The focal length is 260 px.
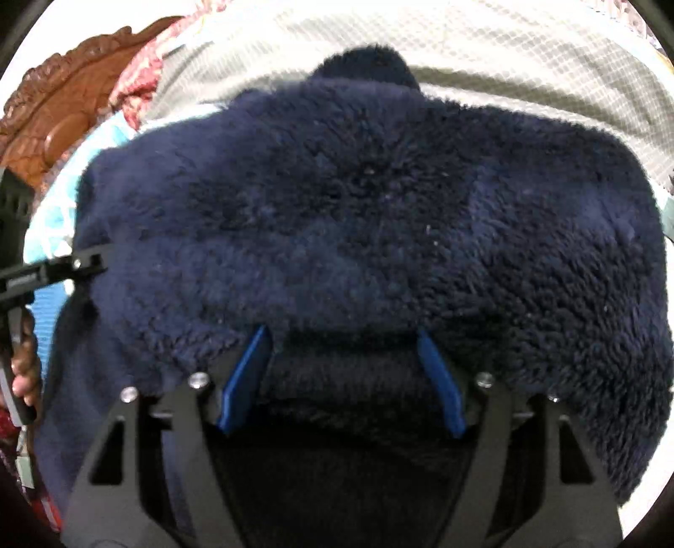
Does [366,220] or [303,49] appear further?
[303,49]

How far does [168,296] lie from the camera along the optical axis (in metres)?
0.124

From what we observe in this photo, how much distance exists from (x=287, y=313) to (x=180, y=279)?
0.220ft

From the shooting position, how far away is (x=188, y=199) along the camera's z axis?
13.6cm

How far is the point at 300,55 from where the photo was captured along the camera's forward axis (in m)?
0.279

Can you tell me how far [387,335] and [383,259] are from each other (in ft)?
0.116

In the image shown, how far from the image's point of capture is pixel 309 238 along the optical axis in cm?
12.7

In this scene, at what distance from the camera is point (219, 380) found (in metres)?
0.079

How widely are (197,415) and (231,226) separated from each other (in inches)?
3.92

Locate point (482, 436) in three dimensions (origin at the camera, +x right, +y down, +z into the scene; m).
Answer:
(0.040, 0.046, 0.053)

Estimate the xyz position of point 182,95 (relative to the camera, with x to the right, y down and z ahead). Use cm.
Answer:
(-37.5, -41.5, 42.5)

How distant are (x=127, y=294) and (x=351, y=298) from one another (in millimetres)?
144

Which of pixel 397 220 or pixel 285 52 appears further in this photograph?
pixel 285 52

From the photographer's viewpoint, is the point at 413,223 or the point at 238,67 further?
the point at 238,67

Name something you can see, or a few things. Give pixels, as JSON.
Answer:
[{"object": "red patterned pillow", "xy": [139, 79]}, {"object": "carved wooden headboard", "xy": [54, 118]}]

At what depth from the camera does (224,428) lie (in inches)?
2.47

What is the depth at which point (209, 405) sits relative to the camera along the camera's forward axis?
0.228ft

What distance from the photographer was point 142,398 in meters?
0.063
